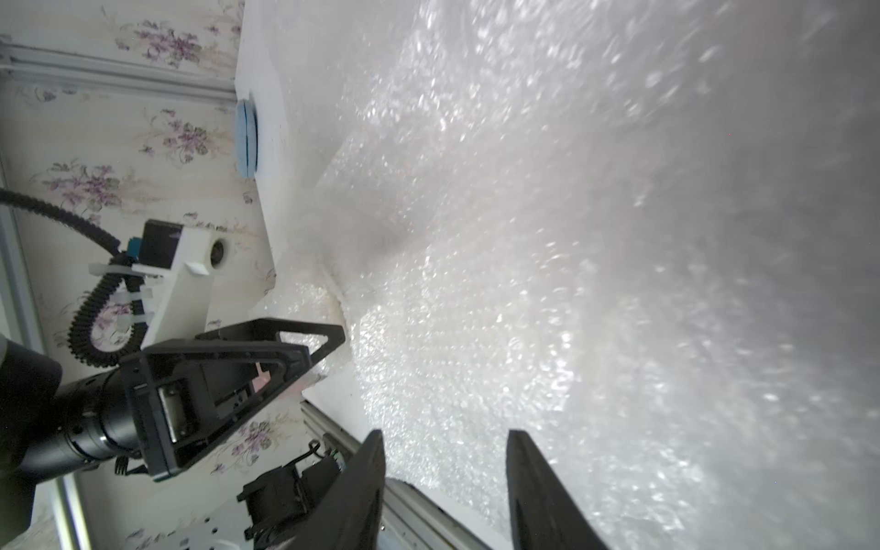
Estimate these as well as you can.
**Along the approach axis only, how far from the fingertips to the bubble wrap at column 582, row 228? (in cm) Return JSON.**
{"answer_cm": 7.5}

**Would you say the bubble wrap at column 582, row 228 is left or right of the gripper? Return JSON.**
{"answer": "right"}

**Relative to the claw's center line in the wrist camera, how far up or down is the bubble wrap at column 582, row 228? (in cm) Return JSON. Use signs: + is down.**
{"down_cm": -4.2}

